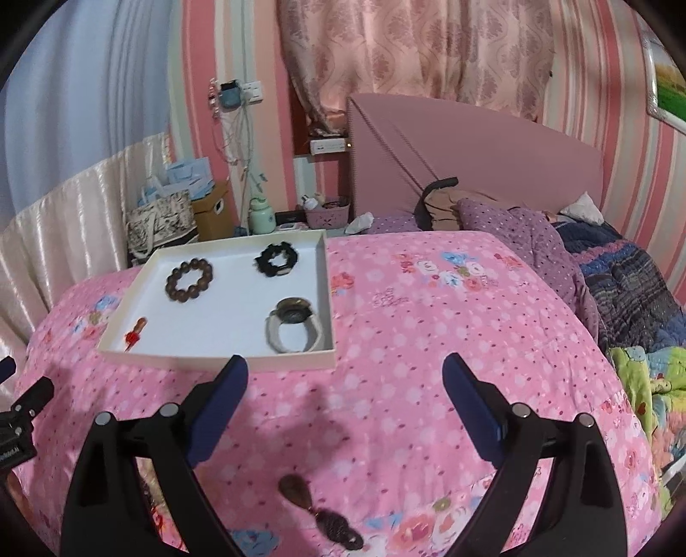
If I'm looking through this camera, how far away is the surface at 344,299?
0.348 m.
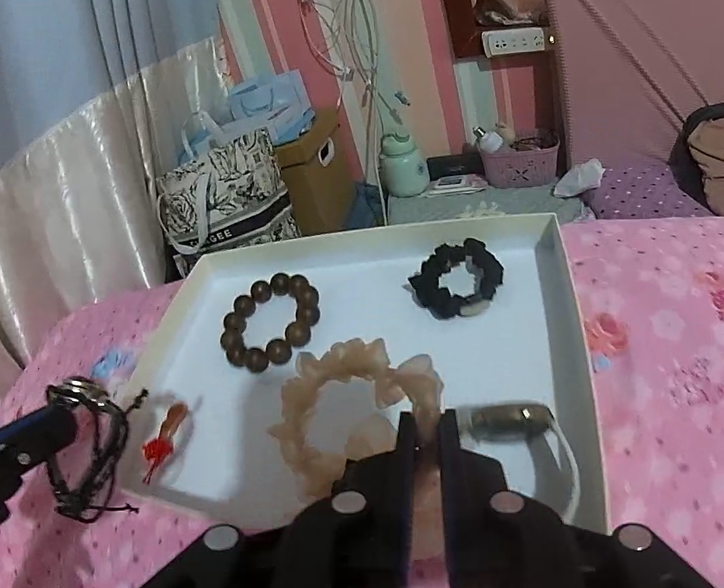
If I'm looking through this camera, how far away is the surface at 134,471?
0.271 m.
